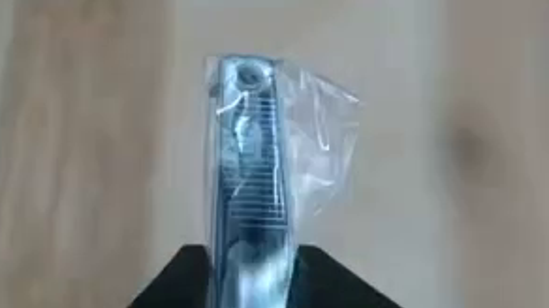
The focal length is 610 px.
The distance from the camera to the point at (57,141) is 0.159m.
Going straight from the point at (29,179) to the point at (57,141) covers 0.013m.
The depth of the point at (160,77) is 0.172m.
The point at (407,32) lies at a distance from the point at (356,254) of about 0.073m.
